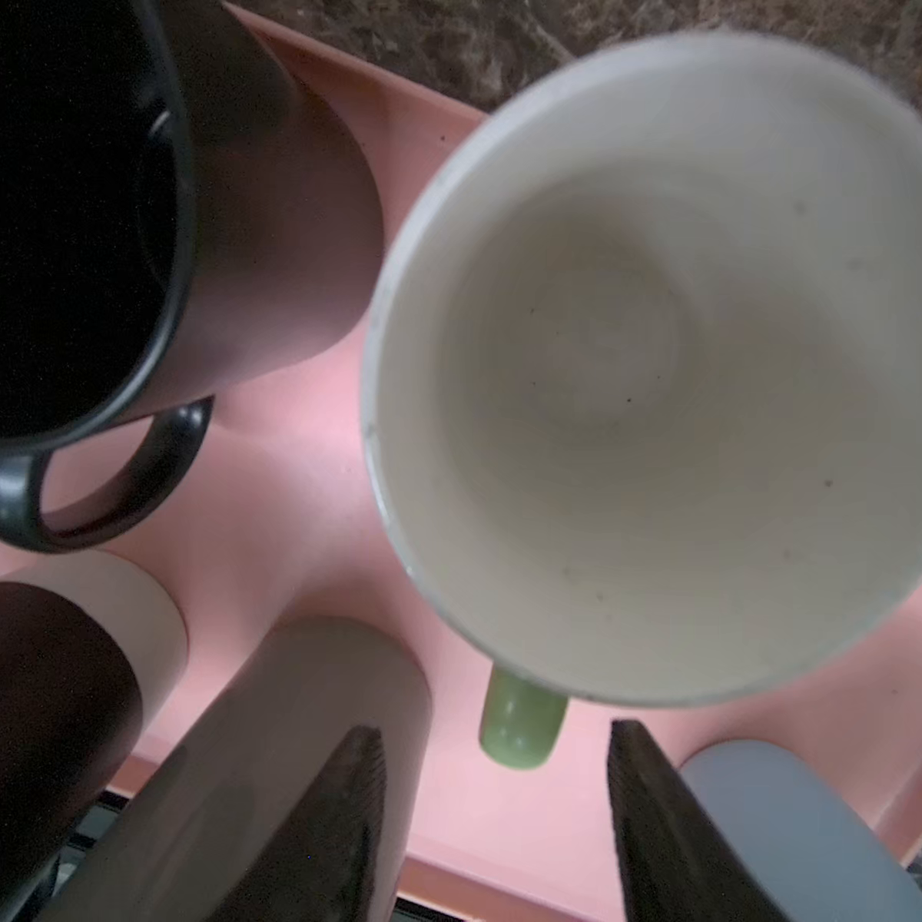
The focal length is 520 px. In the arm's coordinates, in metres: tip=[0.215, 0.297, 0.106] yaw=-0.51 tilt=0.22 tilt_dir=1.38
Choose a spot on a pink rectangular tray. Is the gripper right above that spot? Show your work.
Pink rectangular tray: at (264, 539)
Spot straight below the gripper: (499, 747)
Offset right in the image ≈ -0.093 m
Offset up in the image ≈ -0.003 m
Image right, in the arm's axes = (cos(yaw), sin(yaw)) = (cos(-0.51), sin(-0.51)) = (0.873, -0.488)
Image up, in the arm's axes = (-sin(yaw), cos(yaw)) = (0.488, 0.873)
Move = offset right × image right + offset up × image up = -0.093 × (0.873, -0.488) + (-0.003) × (0.488, 0.873) = (-0.083, 0.043) m
Goal = tip + move = (0.215, 0.297) + (-0.083, 0.043) = (0.132, 0.340) m
Distance to move = √((-0.083)² + 0.043²) = 0.093 m
Lined up (within 0.02 m)? 0.093 ≥ 0.02, so no
